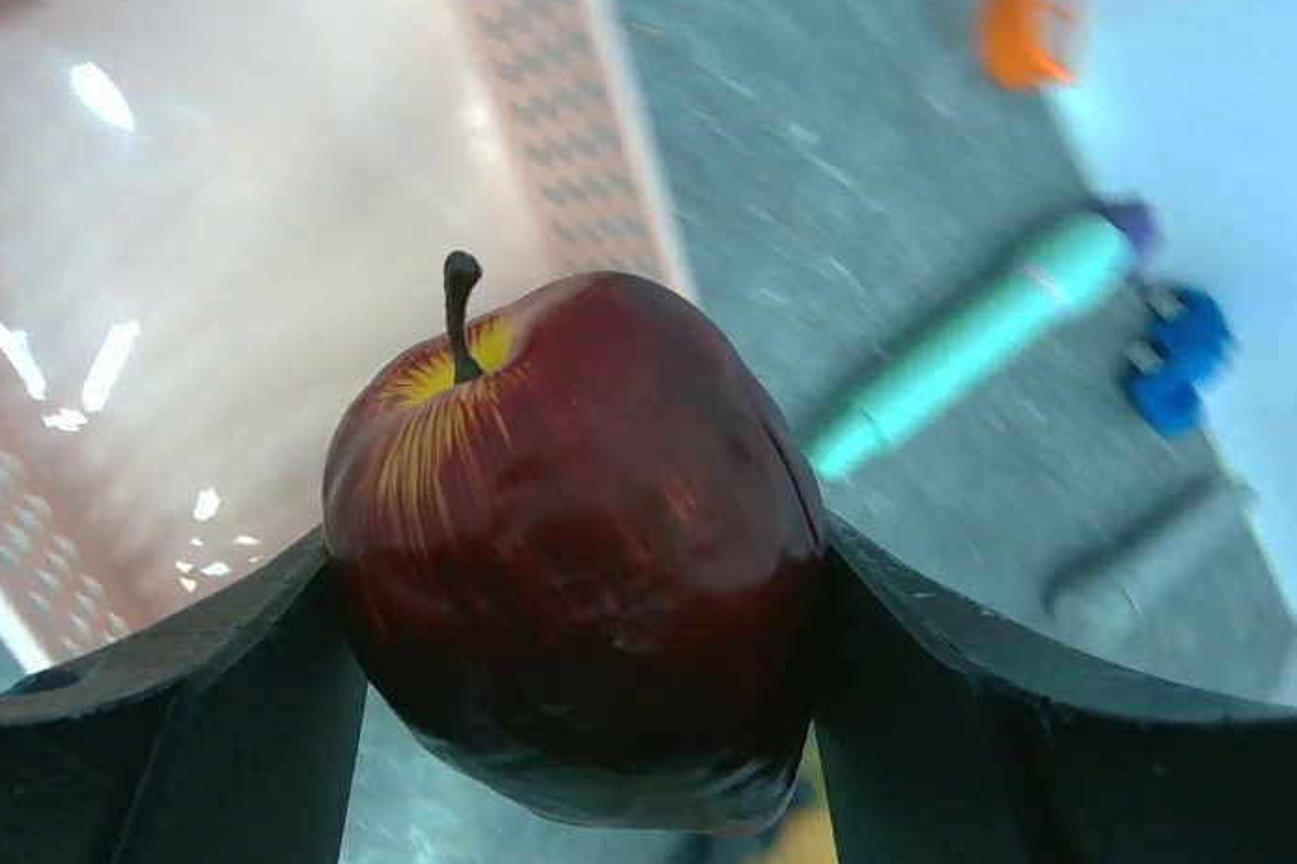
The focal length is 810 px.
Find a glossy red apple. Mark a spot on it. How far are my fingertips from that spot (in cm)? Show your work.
Where the fingertips would meet: at (593, 523), depth ≈ 14.9 cm
Glossy red apple: at (571, 502), depth ≈ 9.7 cm
Forward = object depth - fingertip depth = 9.7 - 14.9 = -5.2 cm
Right of the fingertips ≈ -0.2 cm
Down from the fingertips ≈ -0.9 cm
Distance = √(forward² + right² + down²) = √((-5.2)² + (-0.2)² + (-0.9)²) = 5.3 cm
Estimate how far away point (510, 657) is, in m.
0.10
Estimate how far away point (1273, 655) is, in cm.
76.0
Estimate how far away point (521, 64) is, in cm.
27.5
